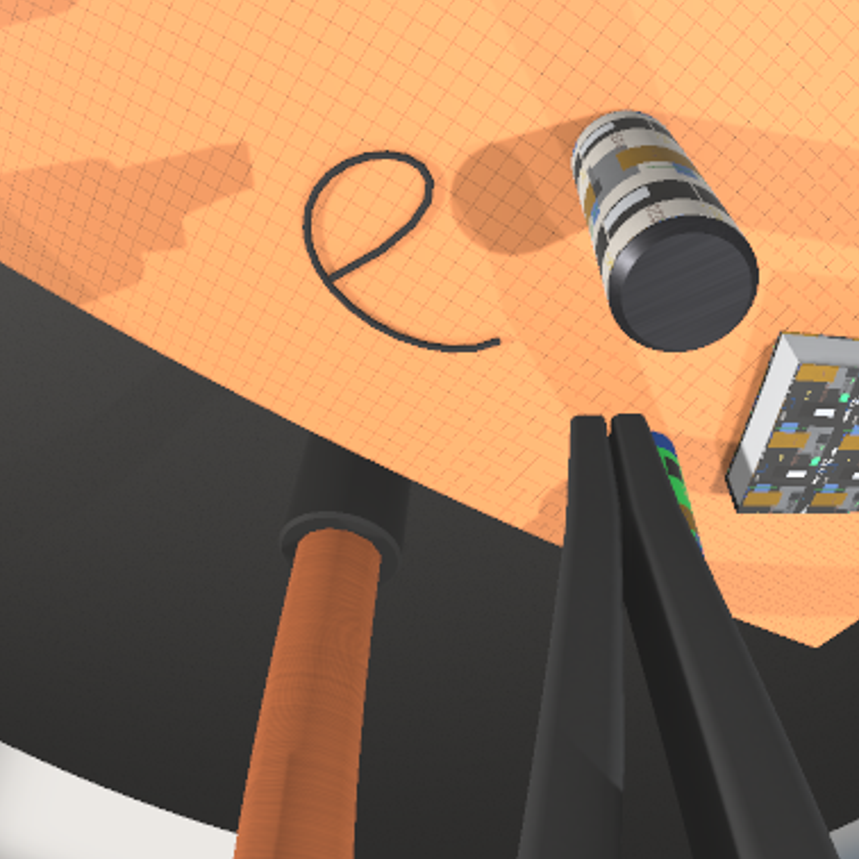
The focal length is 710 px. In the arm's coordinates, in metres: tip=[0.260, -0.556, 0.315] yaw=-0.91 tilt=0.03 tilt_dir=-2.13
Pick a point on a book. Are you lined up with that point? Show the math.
Book: pixel (846, 417)
Where the gripper would land: (532, 86)
Error right in the image: about 0.189 m
Error up in the image: about -0.182 m
Image right, in the arm's axes = (cos(yaw), sin(yaw)) = (cos(-0.91), sin(-0.91)) = (0.614, -0.790)
Image up, in the arm's axes = (-sin(yaw), cos(yaw)) = (0.790, 0.614)
Move = error right * image right + error up * image up = 0.189 * (0.614, -0.790) + (-0.182) * (0.790, 0.614) = (-0.028, -0.261) m
Goal = tip + move = (0.260, -0.556) + (-0.028, -0.261) = (0.232, -0.817) m
Length of the move = sqrt((-0.028)^2 + (-0.261)^2) = 0.262 m
Lined up (within 0.02 m)? 0.262 >= 0.02, so no
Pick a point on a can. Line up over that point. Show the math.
Can: pixel (660, 237)
Where the gripper would land: (532, 86)
Error right in the image: about 0.034 m
Error up in the image: about -0.017 m
Image right, in the arm's axes = (cos(yaw), sin(yaw)) = (cos(-0.91), sin(-0.91)) = (0.614, -0.790)
Image up, in the arm's axes = (-sin(yaw), cos(yaw)) = (0.790, 0.614)
Move = error right * image right + error up * image up = 0.034 * (0.614, -0.790) + (-0.017) * (0.790, 0.614) = (0.007, -0.037) m
Goal = tip + move = (0.260, -0.556) + (0.007, -0.037) = (0.267, -0.593) m
Length of the move = sqrt(0.007^2 + (-0.037)^2) = 0.038 m
Lined up before moving (within 0.02 m)? 0.038 >= 0.02, so no
